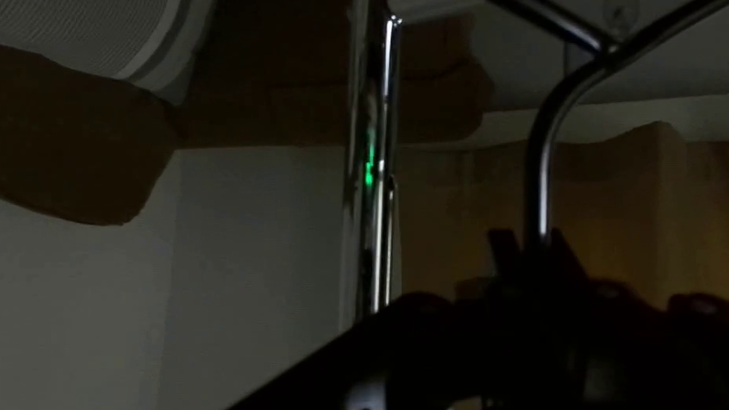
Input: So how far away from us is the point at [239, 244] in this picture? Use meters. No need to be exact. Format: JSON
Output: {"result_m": 1.59}
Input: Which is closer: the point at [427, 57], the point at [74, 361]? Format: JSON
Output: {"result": "point at [427, 57]"}
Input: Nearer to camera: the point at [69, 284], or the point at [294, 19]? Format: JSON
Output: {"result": "point at [294, 19]"}
